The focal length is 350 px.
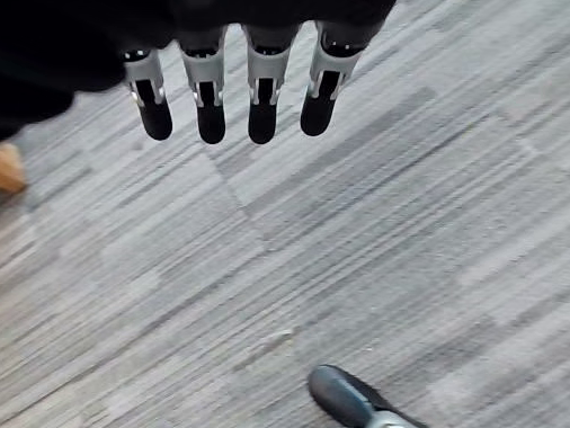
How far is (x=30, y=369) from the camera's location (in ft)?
2.193

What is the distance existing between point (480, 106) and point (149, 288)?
2.280ft

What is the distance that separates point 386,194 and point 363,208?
4.8 centimetres

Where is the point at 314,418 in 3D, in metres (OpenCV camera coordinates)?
(0.045, 0.319, 0.557)

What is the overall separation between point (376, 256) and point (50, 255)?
0.688 meters

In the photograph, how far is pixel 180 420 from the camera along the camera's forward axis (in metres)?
0.590

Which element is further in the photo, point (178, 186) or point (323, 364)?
point (178, 186)

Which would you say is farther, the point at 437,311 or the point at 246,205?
the point at 246,205

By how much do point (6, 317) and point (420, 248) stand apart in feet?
2.787

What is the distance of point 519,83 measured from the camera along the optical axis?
25.88 inches

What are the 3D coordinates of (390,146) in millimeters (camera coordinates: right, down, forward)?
(191, -123, 664)

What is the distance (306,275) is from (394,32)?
0.520 meters

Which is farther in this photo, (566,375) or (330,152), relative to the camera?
(330,152)

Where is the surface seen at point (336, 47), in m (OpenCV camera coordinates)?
(0.017, -0.056, 0.121)

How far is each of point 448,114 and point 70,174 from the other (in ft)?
2.680

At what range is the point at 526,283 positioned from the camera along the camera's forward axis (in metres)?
0.564

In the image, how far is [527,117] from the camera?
25.08 inches

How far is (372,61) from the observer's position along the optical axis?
72.4 centimetres

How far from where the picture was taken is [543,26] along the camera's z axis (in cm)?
68.3

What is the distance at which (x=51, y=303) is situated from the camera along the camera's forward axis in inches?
27.83

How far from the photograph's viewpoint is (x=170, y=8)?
76 millimetres
